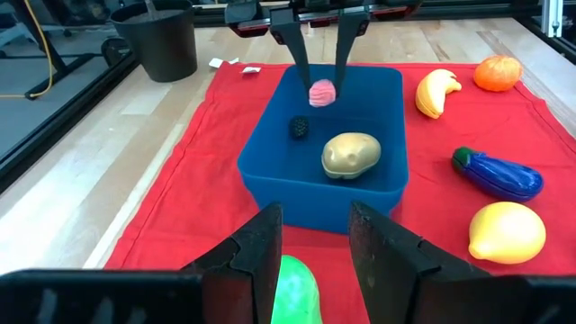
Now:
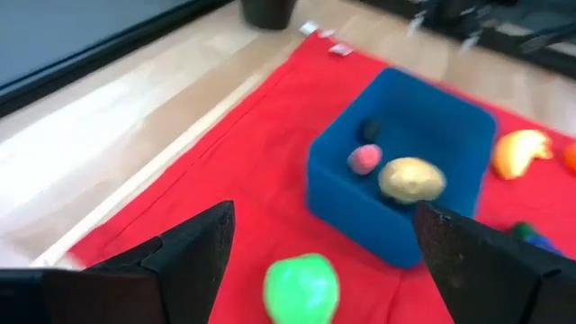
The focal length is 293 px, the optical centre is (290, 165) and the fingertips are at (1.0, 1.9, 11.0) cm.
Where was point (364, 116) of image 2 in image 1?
[291, 117]
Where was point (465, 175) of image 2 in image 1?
[393, 128]
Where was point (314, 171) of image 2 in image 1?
[253, 181]
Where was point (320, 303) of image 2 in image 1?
[300, 299]
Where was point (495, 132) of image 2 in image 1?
[405, 82]
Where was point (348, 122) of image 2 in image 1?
[275, 128]
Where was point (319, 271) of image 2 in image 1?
[288, 270]
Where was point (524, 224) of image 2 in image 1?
[462, 148]
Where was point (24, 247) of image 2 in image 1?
out of view
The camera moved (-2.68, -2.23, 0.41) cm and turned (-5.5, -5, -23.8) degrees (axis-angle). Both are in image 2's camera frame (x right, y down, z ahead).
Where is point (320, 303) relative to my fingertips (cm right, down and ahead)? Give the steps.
In image 1: (300, 299)
Lens distortion: small
Corrected for the turn = (300, 299) rotated by (5.5, 5, 23.8) degrees = (277, 265)
Disparity in x = 277 - 320 = -43 px
Pixels from centre = 277 - 290 = -13 px
Depth = (focal length * move right - pixels from centre * move ahead) / disparity = (293 * (-2.68) - (-13) * 0.41) / (-43) = (-785.24 - (-5.33)) / (-43) = -779.91 / (-43) = 18.1 cm
Right of the camera = (x - centre x) * depth / focal length = (320 - 290) * 18.1 / 293 = 1.9 cm
Down from the camera = (y - centre y) * depth / focal length = (303 - 165) * 18.1 / 293 = 8.5 cm
From the fingertips = (right, down, depth) - fingertips = (1.9, 8.5, 18.1) - (1.0, 1.9, 11.0) = (0.9, 6.6, 7.1) cm
Between the fingers? no
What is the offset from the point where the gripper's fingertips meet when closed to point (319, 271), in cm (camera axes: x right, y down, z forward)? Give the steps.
In image 1: (288, 270)
Lens distortion: small
Corrected for the turn = (288, 270) rotated by (5.5, 5, 23.8) degrees = (277, 236)
Disparity in x = 277 - 319 = -42 px
Pixels from centre = 277 - 290 = -13 px
Depth = (focal length * move right - pixels from centre * move ahead) / disparity = (293 * (-2.68) - (-13) * 0.41) / (-42) = (-785.24 - (-5.33)) / (-42) = -779.91 / (-42) = 18.6 cm
Right of the camera = (x - centre x) * depth / focal length = (319 - 290) * 18.6 / 293 = 1.8 cm
Down from the camera = (y - centre y) * depth / focal length = (271 - 165) * 18.6 / 293 = 6.7 cm
From the fingertips = (right, down, depth) - fingertips = (1.8, 6.7, 18.6) - (1.0, 1.9, 11.0) = (0.8, 4.8, 7.6) cm
Between the fingers? no
